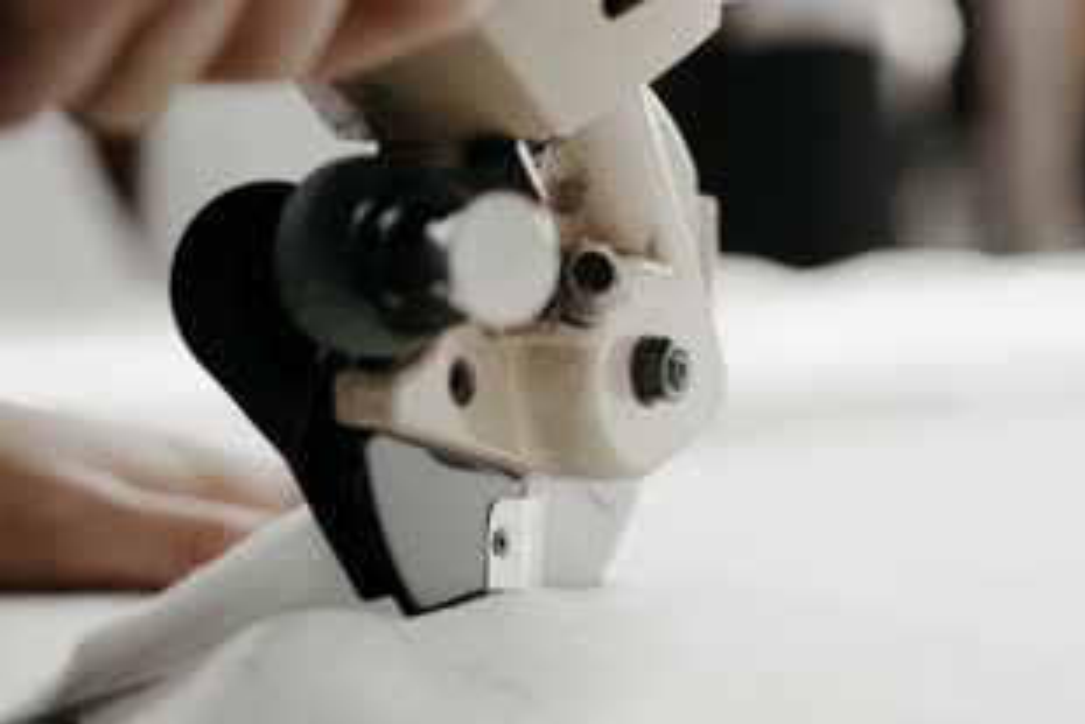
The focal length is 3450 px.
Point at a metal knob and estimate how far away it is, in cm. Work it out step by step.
Position in the image: (498, 260)
Endpoints: (488, 194), (512, 327)
Size in pixels = √((512 - 488)² + (327 - 194)²) = 135 px
Physical size ≈ 1.7 cm
Depth = focal length · physical size / size in pixels = 3450 · 1.7 / 135 = 43.4 cm
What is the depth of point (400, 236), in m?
0.43
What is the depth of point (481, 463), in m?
0.47
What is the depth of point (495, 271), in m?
0.43
